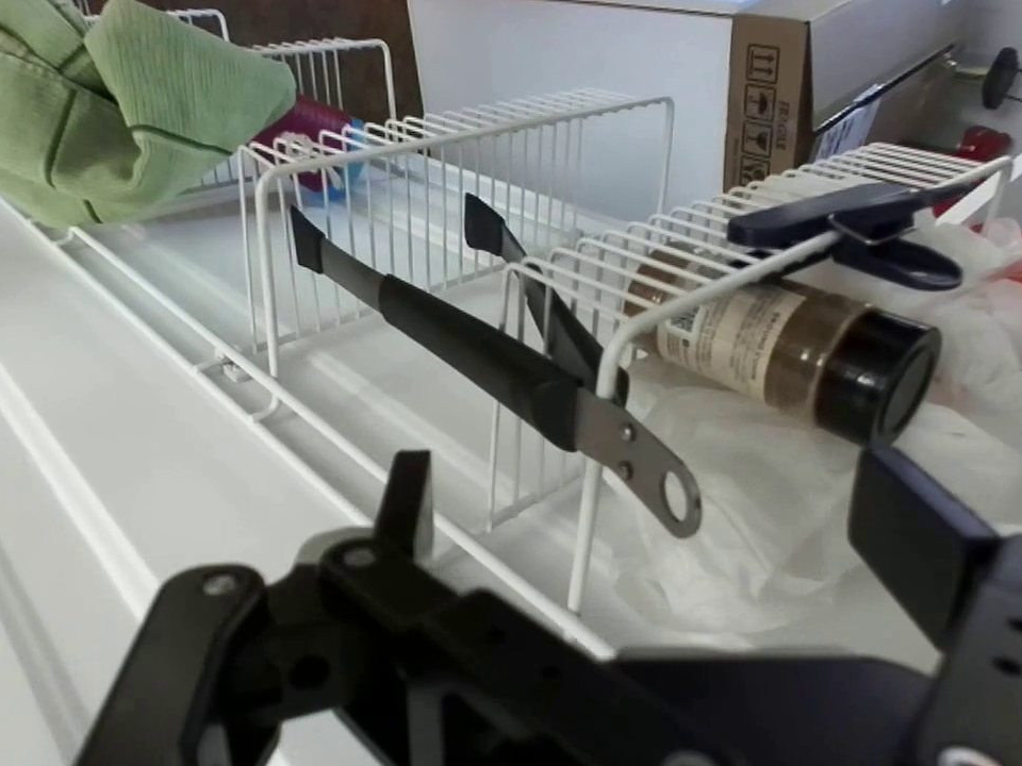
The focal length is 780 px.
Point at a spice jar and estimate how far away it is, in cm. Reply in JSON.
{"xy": [792, 344], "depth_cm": 25.8}
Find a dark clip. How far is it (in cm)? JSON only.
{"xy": [868, 211], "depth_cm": 25.5}
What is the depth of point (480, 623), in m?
0.09
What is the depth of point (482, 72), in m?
1.48
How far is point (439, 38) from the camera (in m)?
1.53
